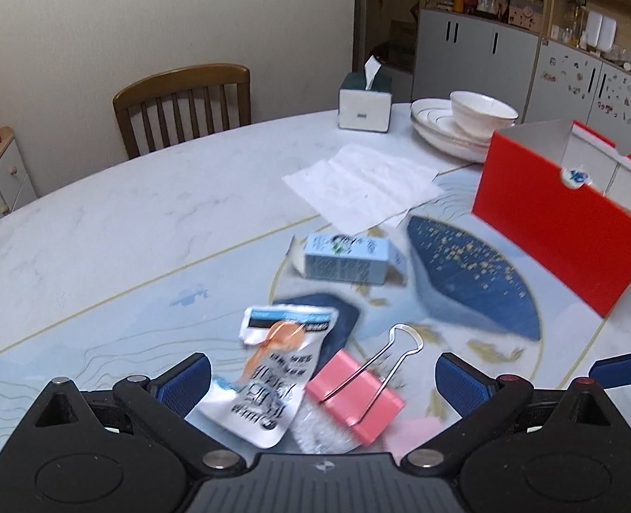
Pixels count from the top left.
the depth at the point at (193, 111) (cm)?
It's about 107.1 cm away.

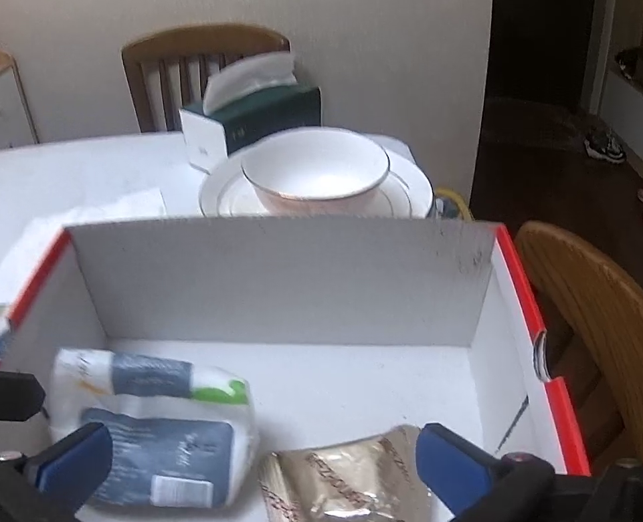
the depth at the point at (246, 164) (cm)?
It's about 39.2 cm away.

